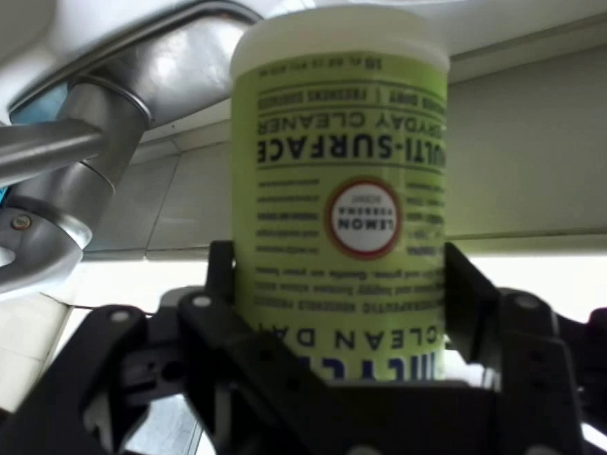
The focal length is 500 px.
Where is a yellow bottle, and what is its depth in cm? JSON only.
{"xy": [342, 116], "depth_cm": 12.9}
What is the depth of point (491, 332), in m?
0.116
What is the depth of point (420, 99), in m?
0.134
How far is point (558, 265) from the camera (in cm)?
17.0
